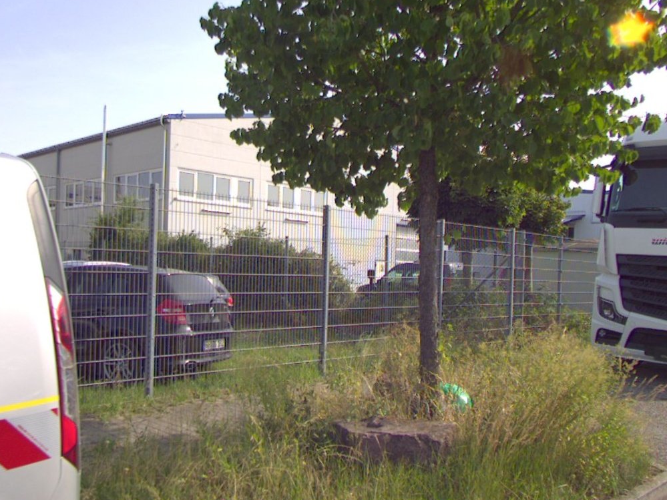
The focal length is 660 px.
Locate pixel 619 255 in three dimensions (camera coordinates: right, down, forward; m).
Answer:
(4.04, 0.08, 10.17)

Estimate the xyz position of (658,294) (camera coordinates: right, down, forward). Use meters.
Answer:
(4.39, 0.60, 9.79)

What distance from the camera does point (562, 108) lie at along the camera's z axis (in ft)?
13.5

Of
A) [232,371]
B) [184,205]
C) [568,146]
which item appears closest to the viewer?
[568,146]

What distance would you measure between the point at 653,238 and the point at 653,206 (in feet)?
1.39

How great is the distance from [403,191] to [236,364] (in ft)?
15.1

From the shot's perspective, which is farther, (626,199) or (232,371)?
(626,199)

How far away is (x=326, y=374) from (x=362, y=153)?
3.29 m

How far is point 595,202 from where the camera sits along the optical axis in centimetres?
1089

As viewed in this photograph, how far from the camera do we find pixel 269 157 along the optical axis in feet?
16.9

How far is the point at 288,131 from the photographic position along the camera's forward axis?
5033mm

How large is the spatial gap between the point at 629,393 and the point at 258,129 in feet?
18.9

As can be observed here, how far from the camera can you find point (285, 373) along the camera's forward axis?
7.91 metres

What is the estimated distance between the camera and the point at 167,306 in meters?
6.45

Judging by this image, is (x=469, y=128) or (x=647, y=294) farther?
(x=647, y=294)

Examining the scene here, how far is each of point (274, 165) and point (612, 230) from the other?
6.37 meters

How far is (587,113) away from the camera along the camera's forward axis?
425 cm

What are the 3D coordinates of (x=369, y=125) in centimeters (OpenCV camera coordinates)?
(23, -80, 456)

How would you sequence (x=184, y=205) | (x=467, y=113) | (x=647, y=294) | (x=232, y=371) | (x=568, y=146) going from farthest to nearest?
(x=184, y=205), (x=647, y=294), (x=232, y=371), (x=568, y=146), (x=467, y=113)

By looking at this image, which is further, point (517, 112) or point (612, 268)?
point (612, 268)

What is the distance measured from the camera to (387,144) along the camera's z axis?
4583 millimetres

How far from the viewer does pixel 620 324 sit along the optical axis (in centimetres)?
1007

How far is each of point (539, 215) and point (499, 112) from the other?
12.7 meters
